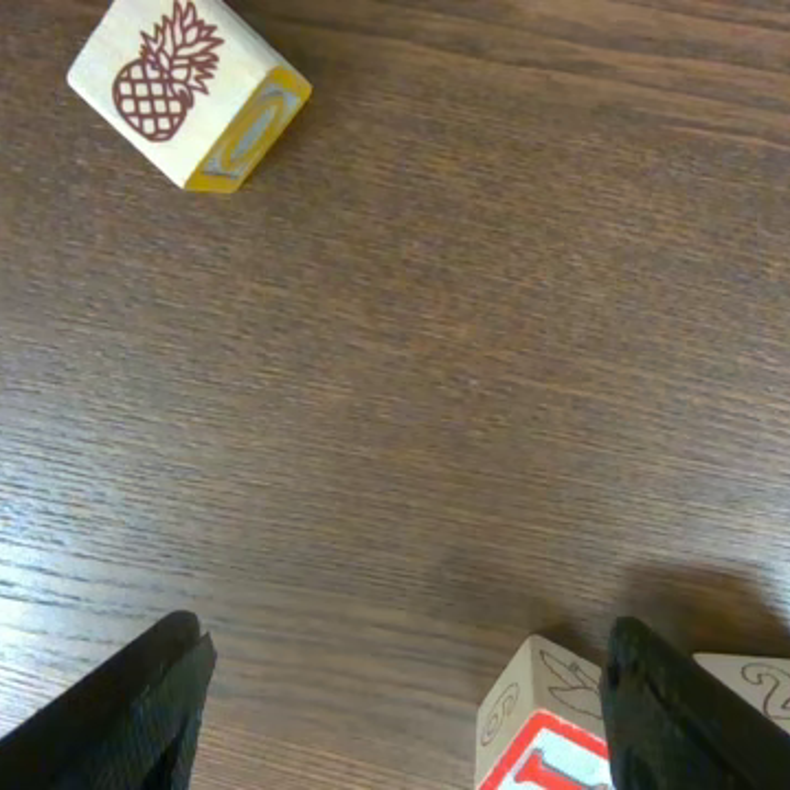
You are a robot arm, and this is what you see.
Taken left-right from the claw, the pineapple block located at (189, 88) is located 3.9 cm to the left.
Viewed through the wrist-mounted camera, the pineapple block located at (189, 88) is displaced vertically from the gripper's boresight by 6.8 cm up.
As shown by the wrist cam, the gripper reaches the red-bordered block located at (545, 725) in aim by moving down.
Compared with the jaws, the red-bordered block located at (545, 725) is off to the right.
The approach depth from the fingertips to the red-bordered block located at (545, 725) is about 3.9 cm.
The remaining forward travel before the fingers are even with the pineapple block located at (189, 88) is 7.1 cm.
